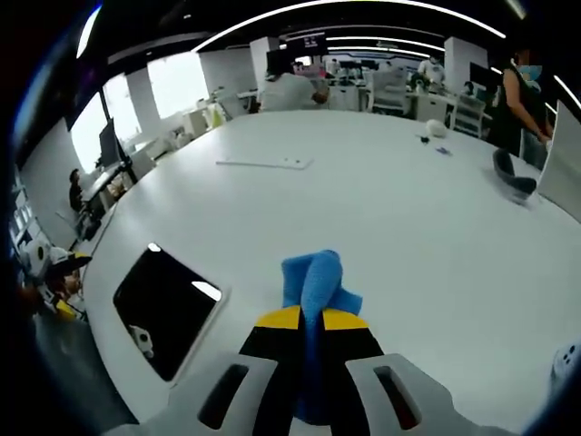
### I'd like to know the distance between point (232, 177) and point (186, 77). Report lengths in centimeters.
561.7 cm.

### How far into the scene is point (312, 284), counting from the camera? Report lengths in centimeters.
10.8 cm.

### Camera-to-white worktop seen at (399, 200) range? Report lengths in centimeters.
30.5 cm.

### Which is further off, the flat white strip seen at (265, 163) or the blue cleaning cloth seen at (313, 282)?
The flat white strip.

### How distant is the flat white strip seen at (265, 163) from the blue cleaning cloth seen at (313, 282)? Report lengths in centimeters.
40.3 cm.

